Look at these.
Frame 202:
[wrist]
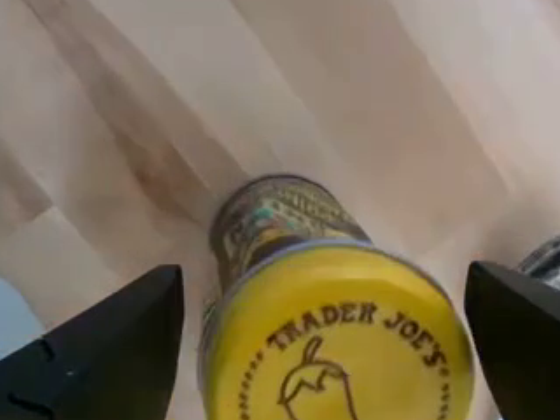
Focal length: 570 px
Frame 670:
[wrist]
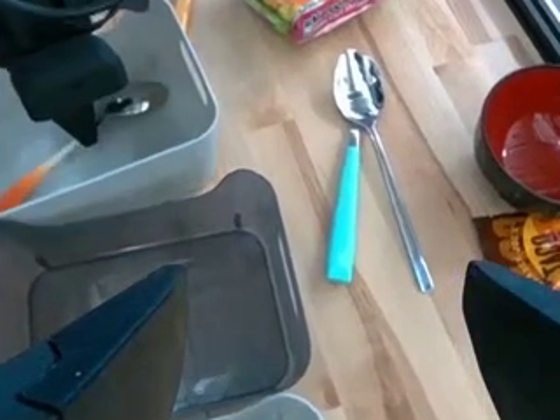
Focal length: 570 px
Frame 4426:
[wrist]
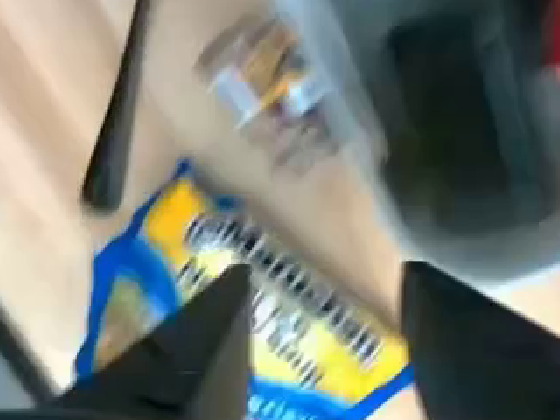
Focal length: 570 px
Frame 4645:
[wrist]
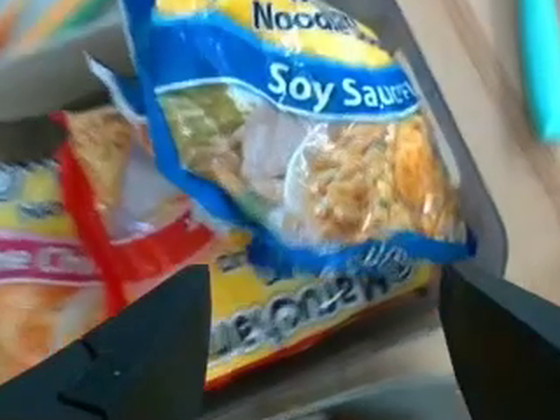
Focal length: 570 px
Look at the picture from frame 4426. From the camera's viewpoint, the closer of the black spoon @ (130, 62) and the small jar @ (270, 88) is the small jar.
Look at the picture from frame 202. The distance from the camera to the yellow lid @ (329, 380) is 0.094 meters.
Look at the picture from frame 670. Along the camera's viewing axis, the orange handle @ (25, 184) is 0.441 meters out.
